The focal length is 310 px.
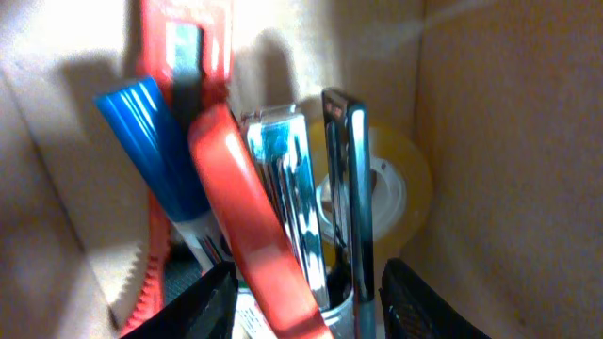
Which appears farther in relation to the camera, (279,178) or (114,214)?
(114,214)

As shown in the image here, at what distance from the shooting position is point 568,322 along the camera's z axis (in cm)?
6.8

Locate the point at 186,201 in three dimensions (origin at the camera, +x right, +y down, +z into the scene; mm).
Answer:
(-32, 8, 82)

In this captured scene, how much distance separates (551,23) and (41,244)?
14.7 centimetres

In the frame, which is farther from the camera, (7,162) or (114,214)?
(114,214)

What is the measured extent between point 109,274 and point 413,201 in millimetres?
119

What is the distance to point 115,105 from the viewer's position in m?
0.07

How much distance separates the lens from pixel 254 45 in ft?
0.31

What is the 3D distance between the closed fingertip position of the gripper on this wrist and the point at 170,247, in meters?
0.05

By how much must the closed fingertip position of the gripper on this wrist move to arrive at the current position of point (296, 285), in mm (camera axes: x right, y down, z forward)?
(-1, -5, -19)

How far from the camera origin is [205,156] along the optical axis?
6.3 cm

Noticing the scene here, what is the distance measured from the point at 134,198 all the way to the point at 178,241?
0.073ft

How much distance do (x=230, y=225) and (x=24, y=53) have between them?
79 millimetres

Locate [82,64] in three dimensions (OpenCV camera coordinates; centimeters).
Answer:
(-6.6, -3.1, 8.9)

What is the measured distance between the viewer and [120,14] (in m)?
0.09

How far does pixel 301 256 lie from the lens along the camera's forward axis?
8.0cm

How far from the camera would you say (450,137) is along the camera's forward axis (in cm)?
9.9

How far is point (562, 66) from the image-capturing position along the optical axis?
0.06 m

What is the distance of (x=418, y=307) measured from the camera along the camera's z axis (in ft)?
0.21

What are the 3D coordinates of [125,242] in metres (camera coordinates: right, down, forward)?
(-0.067, 0.027, 0.114)

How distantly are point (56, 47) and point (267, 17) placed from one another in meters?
0.06

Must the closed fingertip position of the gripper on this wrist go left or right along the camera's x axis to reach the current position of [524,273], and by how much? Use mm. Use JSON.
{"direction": "right", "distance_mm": 58}

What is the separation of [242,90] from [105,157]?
51 millimetres

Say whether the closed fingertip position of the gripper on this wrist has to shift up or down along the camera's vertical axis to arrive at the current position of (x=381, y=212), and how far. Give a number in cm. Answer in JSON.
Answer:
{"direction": "up", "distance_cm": 1.8}
